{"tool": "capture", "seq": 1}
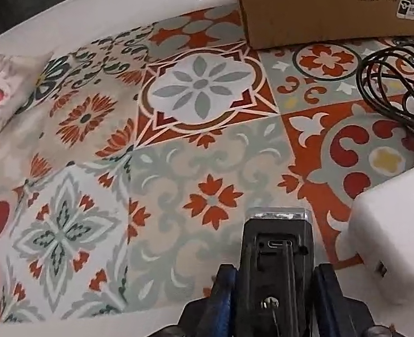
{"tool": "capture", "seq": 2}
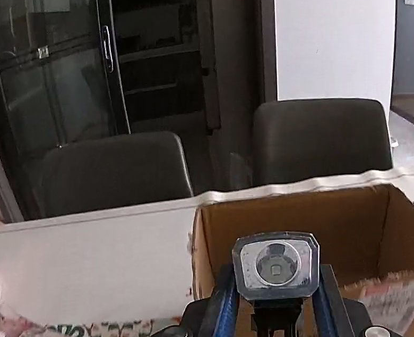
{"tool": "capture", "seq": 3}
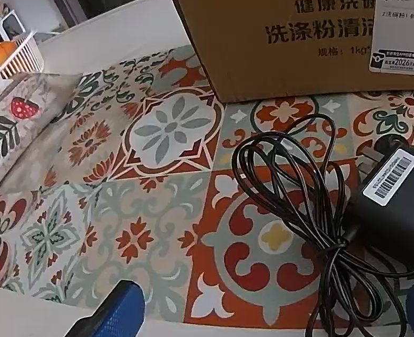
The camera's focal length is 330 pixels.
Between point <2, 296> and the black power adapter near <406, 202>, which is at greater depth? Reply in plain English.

Between point <2, 296> and the black power adapter near <406, 202>, the object deeper in the scene is point <2, 296>.

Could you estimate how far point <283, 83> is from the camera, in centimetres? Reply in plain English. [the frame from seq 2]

Relative to the camera, point <283, 83> sits at a depth of 139.9 centimetres.

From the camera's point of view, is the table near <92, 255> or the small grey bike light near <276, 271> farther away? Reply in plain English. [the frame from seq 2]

Of the small grey bike light near <276, 271> and the table near <92, 255>, the more distant from the viewpoint is the table.

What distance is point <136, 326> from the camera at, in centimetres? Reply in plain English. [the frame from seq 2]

The depth of point <136, 326> is 39.7 centimetres.

